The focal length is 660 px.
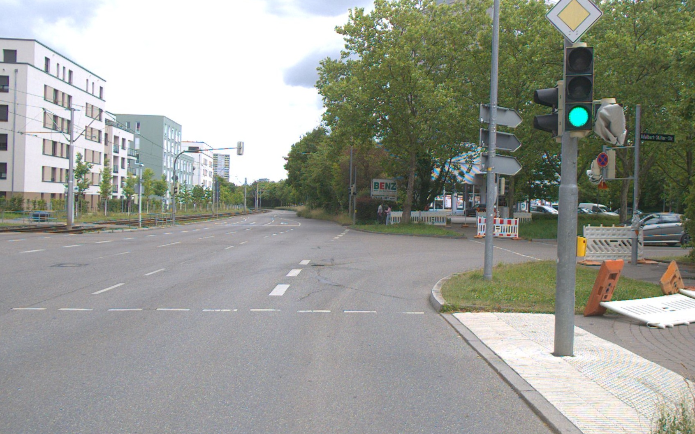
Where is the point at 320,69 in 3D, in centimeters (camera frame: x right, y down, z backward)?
(-174, -906, -4268)

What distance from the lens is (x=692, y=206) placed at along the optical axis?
61.2ft

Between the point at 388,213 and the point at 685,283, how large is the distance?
3848cm

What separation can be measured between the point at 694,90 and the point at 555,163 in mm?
43770

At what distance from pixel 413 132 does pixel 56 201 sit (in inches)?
1712

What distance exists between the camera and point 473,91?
4863 centimetres

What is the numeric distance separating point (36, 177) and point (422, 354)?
73.8m

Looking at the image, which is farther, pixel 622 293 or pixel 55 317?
pixel 622 293

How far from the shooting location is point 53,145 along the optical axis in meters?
76.6

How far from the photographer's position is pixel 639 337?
8.12m

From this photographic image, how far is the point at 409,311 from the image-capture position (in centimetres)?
997

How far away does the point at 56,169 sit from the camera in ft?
255

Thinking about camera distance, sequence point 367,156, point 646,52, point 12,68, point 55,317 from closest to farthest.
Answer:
point 55,317, point 646,52, point 367,156, point 12,68

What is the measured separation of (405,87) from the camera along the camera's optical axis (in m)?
45.5

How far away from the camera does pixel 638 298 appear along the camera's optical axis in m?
10.1

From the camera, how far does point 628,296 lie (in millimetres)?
10836

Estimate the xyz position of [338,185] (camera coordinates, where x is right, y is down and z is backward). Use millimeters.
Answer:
(-785, -2628, -58751)

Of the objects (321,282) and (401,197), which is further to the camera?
(401,197)

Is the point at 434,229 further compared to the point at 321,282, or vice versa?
the point at 434,229

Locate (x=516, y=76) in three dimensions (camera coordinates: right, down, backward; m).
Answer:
(10.83, -8.58, -42.29)

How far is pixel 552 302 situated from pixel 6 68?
71944 mm

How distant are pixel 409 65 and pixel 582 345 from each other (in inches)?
1326

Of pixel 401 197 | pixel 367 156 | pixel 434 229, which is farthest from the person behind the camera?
pixel 367 156
